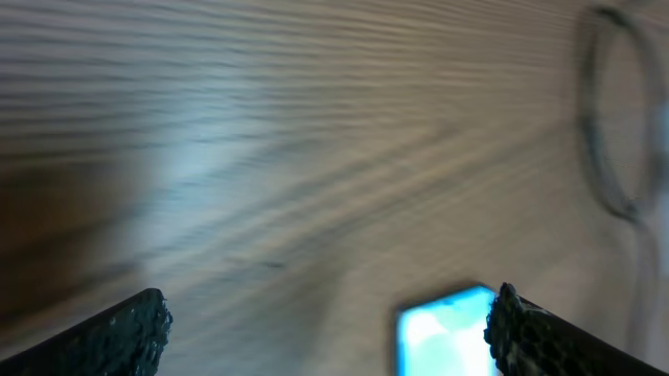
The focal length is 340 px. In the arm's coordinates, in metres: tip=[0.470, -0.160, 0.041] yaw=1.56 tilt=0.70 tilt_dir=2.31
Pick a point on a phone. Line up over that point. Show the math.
Phone: pixel (442, 349)
Going straight down, the gripper lands at: (269, 271)
Offset right in the image ≈ 0.099 m
Offset up in the image ≈ -0.054 m
Image right, in the arm's axes = (cos(yaw), sin(yaw)) = (cos(1.56), sin(1.56)) = (0.011, 1.000)
Image up, in the arm's axes = (-sin(yaw), cos(yaw)) = (-1.000, 0.011)
Move = offset right · image right + offset up · image up = 0.099 · (0.011, 1.000) + (-0.054) · (-1.000, 0.011) = (0.055, 0.098) m
New position = tip + move = (0.470, -0.160) + (0.055, 0.098) = (0.525, -0.062) m
Distance to move = √(0.055² + 0.098²) = 0.112 m
Already lined up (within 0.02 m)? 0.112 ≥ 0.02, so no
